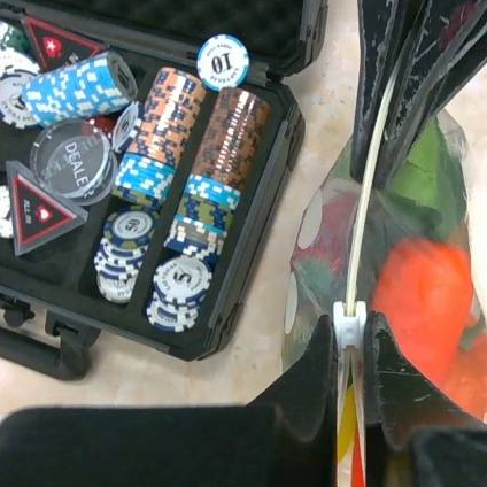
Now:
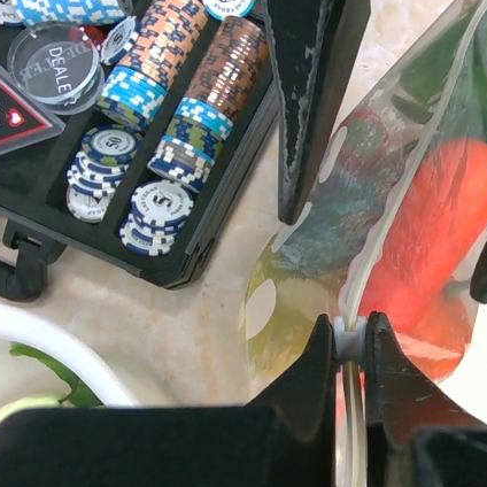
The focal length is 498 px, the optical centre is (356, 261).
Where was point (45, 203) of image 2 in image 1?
[77, 292]
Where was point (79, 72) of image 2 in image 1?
[94, 164]
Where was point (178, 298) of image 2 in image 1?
[211, 364]
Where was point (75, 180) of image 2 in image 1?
[101, 267]
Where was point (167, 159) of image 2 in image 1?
[180, 238]
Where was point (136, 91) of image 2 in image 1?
[145, 175]
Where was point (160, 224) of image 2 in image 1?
[181, 301]
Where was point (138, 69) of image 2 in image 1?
[145, 154]
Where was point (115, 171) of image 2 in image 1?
[136, 253]
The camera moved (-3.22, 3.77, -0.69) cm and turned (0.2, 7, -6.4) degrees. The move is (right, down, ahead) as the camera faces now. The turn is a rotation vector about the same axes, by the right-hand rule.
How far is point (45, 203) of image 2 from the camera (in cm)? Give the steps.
Match in image 1: (77, 292)
Lens distortion: small
With the camera's turn undone = (77, 292) rotated by (-0.2, -7, 6.4) degrees = (-11, 259)
Shift in x = -11 - 45 = -56 px
Pixels from centre = -11 - 356 = -367 px
Depth = (focal length * move right - pixels from centre * move ahead) / shift = (498 * (-3.22) - (-367) * (-0.69)) / (-56) = (-1603.56 - 253.23) / (-56) = -1856.79 / (-56) = 33.2 cm
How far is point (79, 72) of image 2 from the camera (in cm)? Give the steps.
Match in image 1: (94, 164)
Lens distortion: small
With the camera's turn undone = (94, 164) rotated by (-0.2, -7, 6.4) degrees = (25, 124)
Shift in x = 25 - 79 = -54 px
Pixels from centre = 25 - 356 = -331 px
Depth = (focal length * move right - pixels from centre * move ahead) / shift = (498 * (-3.22) - (-331) * (-0.69)) / (-54) = (-1603.56 - 228.39) / (-54) = -1831.95 / (-54) = 33.9 cm
